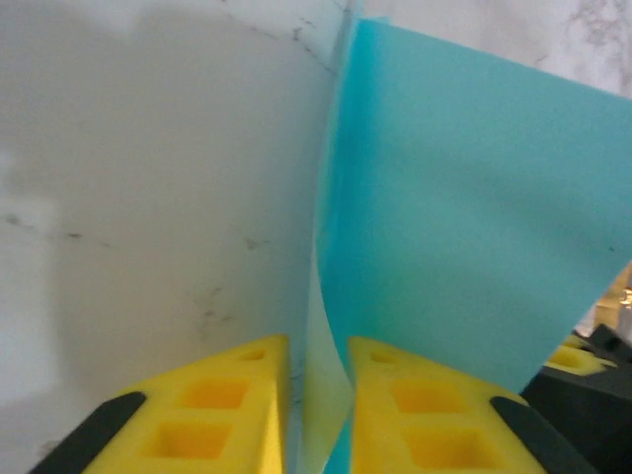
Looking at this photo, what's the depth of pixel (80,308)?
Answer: 7.1 cm.
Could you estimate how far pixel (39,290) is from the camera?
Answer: 6.6 cm.
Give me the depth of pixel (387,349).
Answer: 8.1 cm.
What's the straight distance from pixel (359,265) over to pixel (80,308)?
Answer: 6.1 cm.
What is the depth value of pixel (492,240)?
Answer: 8.1 cm.
